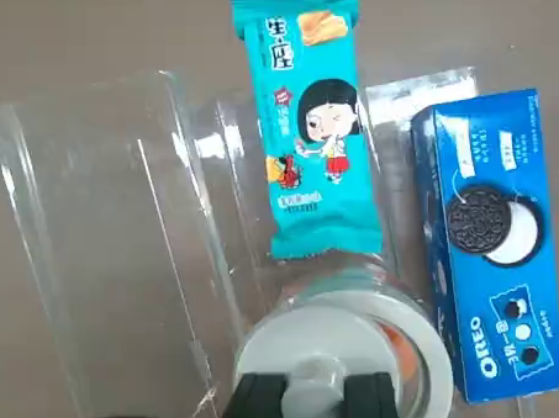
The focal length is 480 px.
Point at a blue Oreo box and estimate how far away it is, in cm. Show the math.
Pixel: (479, 147)
Endpoints: (472, 99), (509, 396)
Size in pixels = √((509 − 472)² + (396 − 99)²) = 299 px
True size ≈ 17.3 cm
Depth = focal length × true size ÷ size in pixels = 480 × 17.3 ÷ 299 = 27.8 cm
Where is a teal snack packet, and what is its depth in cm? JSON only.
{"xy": [298, 32], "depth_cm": 21.0}
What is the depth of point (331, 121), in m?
0.214
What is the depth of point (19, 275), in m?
0.337
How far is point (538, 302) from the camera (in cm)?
27.5
